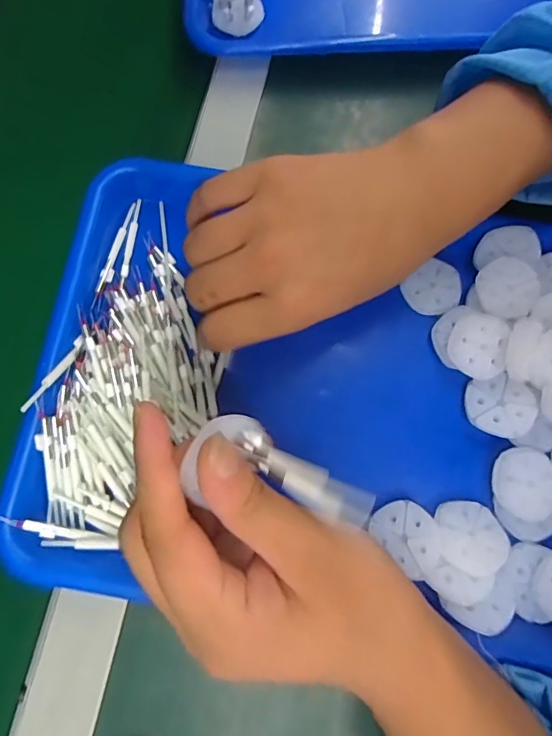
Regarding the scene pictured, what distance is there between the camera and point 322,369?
1.075ft

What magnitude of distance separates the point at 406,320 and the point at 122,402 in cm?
18.5

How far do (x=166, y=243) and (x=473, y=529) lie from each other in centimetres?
24.8

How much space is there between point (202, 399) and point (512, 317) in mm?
198

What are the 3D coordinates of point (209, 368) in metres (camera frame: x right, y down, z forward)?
(-0.041, -0.002, 0.300)

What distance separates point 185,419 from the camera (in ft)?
0.964

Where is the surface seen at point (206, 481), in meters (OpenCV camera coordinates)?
(-0.026, 0.040, 0.188)

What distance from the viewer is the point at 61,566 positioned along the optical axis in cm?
27.1

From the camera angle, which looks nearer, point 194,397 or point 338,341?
point 194,397

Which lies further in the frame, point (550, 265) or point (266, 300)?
point (550, 265)

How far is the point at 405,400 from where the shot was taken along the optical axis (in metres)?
0.326

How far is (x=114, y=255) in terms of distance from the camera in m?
0.305

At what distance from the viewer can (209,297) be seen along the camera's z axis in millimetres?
255

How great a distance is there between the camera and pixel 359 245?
0.781 ft

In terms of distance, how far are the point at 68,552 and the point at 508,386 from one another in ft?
0.872

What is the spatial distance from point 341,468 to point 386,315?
0.100 metres

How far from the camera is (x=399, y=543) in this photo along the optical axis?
293mm

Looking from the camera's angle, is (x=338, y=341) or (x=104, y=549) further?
(x=338, y=341)

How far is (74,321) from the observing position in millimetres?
288

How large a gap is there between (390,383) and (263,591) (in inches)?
6.69

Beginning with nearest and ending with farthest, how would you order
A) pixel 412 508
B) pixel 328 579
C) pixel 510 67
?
pixel 328 579 → pixel 510 67 → pixel 412 508

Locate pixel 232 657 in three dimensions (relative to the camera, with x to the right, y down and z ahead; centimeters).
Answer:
(-1.6, 9.8, 19.0)

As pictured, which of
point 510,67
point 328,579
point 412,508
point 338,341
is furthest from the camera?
point 338,341
